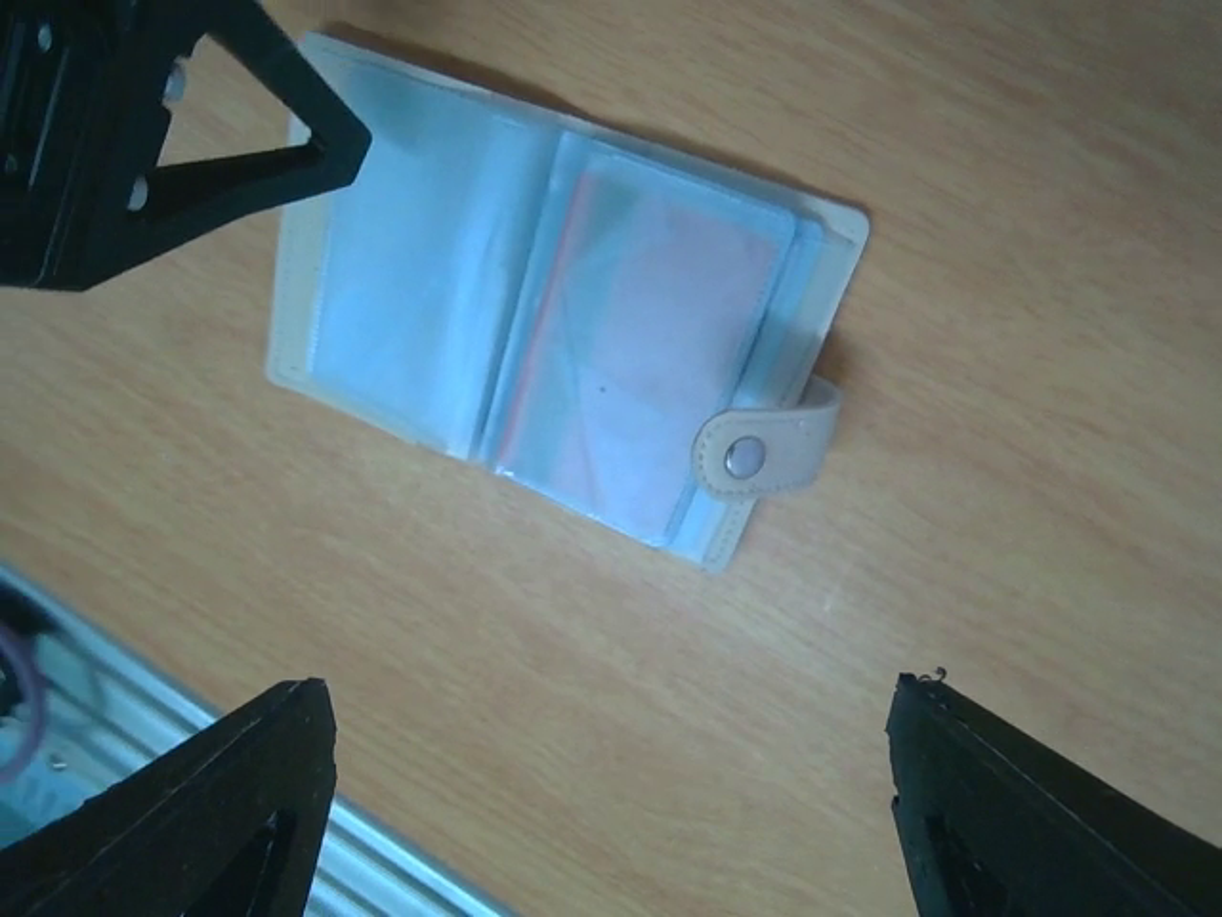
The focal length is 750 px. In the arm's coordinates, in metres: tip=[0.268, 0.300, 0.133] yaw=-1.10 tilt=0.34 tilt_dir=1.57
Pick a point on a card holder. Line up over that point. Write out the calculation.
Card holder: pixel (541, 295)
Spot straight below the gripper: (724, 494)
Error right in the picture ≈ -0.056 m
Error up in the picture ≈ 0.042 m
Picture right, in the arm's axes = (cos(yaw), sin(yaw)) = (cos(-1.10), sin(-1.10)) = (0.454, -0.891)
Picture up, in the arm's axes = (-sin(yaw), cos(yaw)) = (0.891, 0.454)
Move = error right * picture right + error up * picture up = -0.056 * (0.454, -0.891) + 0.042 * (0.891, 0.454) = (0.012, 0.069) m
New position = tip + move = (0.268, 0.300) + (0.012, 0.069) = (0.280, 0.369) m
Distance to move = sqrt(0.012^2 + 0.069^2) = 0.070 m
Lined up already (within 0.02 m)? 0.070 >= 0.02, so no
